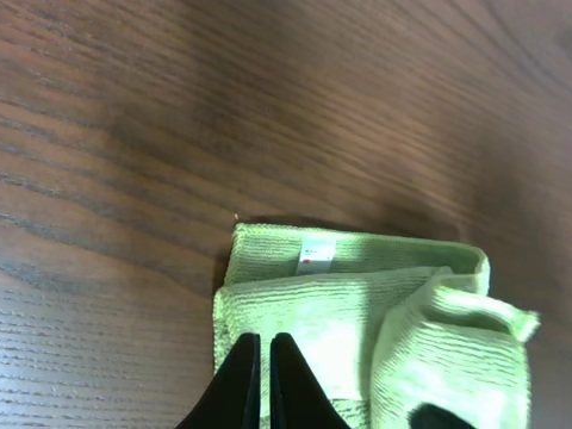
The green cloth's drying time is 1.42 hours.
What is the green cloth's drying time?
1.42 hours
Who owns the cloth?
I can't tell from the photo who owns it.
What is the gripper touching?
It seems to be touching, or just above, the folded light green cloth.
Please tell me the depth of the point at 160,32 as seen from the camera.
170 mm.
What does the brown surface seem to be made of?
Wood, or a wood-look material.
I want to know how far the point at 484,161 is from the camera.
274 mm.
Compare the depth of the point at 508,379 and the point at 399,213. Which is farther?
The point at 399,213.
How far back from the lens is the cloth at 379,311?
182 mm.
